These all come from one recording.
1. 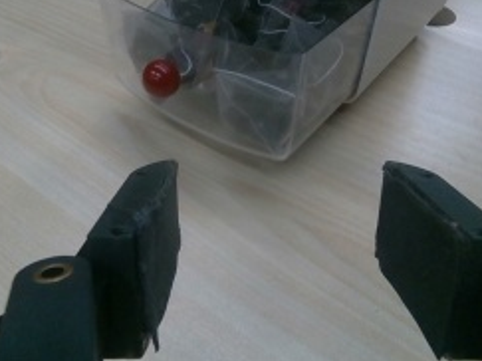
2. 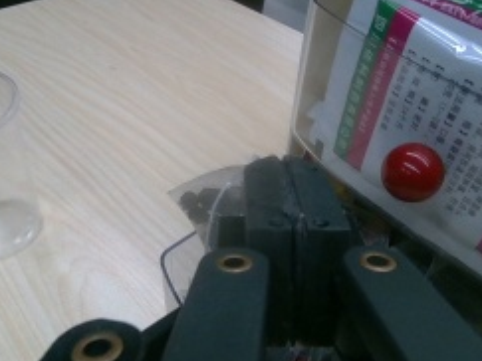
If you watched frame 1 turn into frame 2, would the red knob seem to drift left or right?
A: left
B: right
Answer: B: right
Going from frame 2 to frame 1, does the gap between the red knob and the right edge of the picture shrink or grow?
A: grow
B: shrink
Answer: A: grow
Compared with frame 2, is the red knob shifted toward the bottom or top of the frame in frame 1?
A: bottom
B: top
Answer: B: top
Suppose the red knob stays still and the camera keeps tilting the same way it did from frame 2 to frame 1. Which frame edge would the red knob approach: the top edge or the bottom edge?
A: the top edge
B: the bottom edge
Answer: A: the top edge
